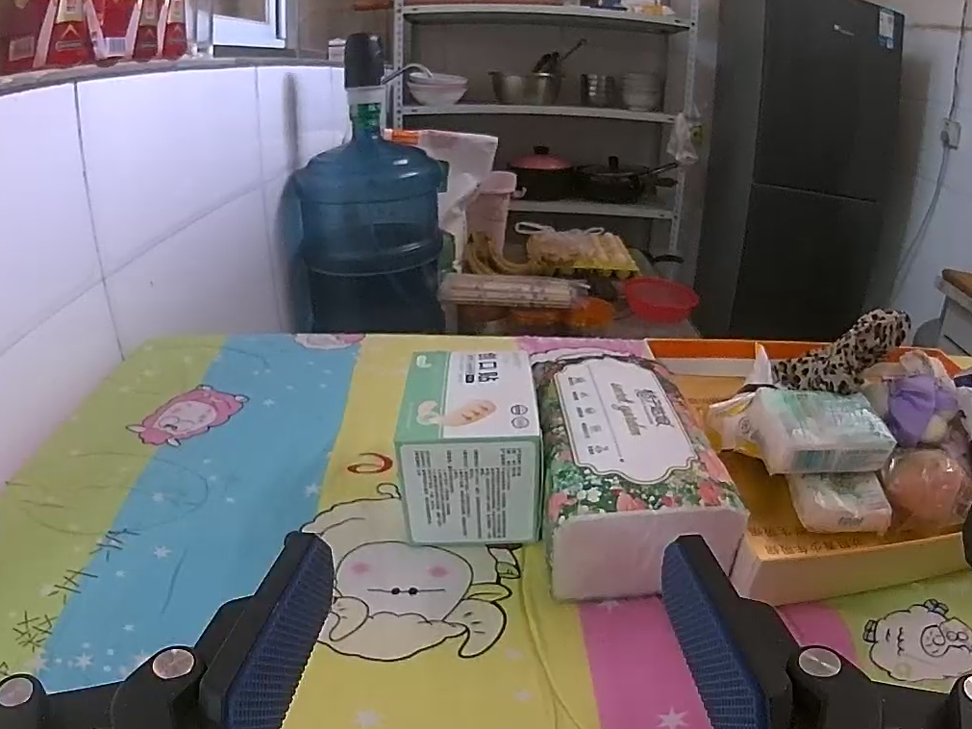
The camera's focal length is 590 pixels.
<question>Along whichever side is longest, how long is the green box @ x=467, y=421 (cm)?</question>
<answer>close to 10 centimetres</answer>
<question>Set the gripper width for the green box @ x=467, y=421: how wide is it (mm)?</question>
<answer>I'd estimate 65 millimetres.</answer>
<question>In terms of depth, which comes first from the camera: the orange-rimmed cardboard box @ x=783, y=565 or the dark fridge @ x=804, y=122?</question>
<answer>Should be the orange-rimmed cardboard box.</answer>
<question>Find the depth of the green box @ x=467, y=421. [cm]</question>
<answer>Its depth is about 27 centimetres.</answer>
